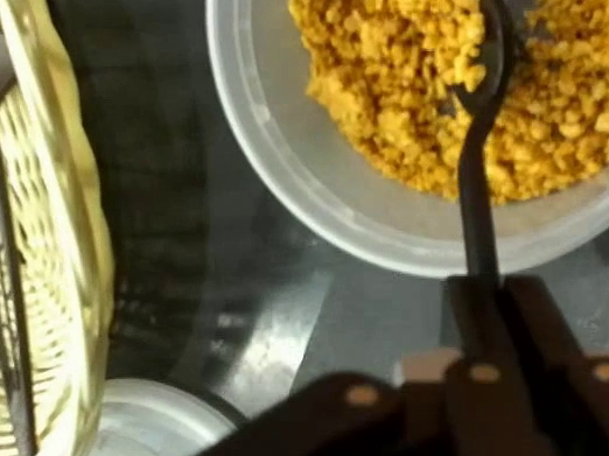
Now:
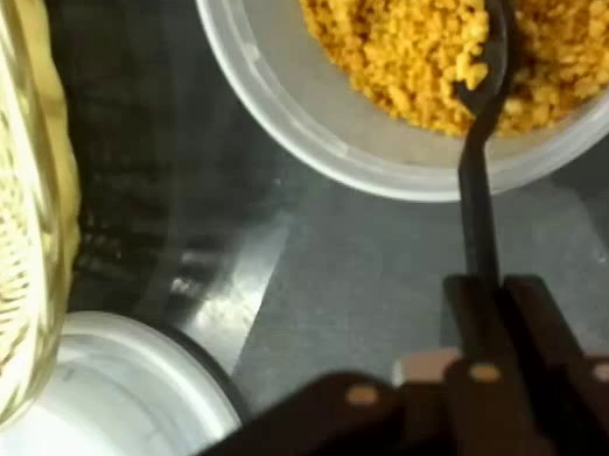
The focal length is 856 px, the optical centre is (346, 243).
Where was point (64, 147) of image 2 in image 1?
[99, 217]
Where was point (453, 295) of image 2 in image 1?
on the gripper
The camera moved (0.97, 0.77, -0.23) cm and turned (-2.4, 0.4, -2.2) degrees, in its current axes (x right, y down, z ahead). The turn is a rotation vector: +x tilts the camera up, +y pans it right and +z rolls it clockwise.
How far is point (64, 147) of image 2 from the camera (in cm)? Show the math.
In image 1: (99, 217)
Lens distortion: small
Corrected for the turn = (99, 217) rotated by (2.4, -0.4, 2.2) degrees = (94, 171)
Shift in x = 94 - 64 = 30 px
Pixels from centre = 94 - 346 = -252 px
Depth = (focal length × move right - pixels from centre × move ahead) / shift = (856 × 0.97 - (-252) × (-0.23)) / 30 = (830.32 - 57.96) / 30 = 772.36 / 30 = 25.7 cm
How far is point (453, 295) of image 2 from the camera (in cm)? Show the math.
In image 1: it moves with the camera, so can't triangulate
Depth ≈ 16.1 cm
